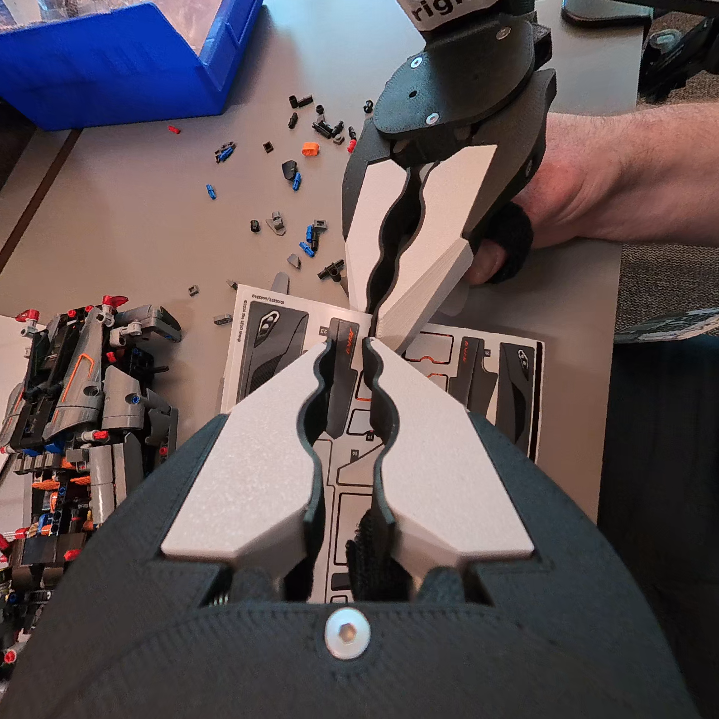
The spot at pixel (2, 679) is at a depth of 8 in.
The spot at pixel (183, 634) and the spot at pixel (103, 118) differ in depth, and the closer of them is the spot at pixel (183, 634).
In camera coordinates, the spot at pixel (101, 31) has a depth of 13 in.
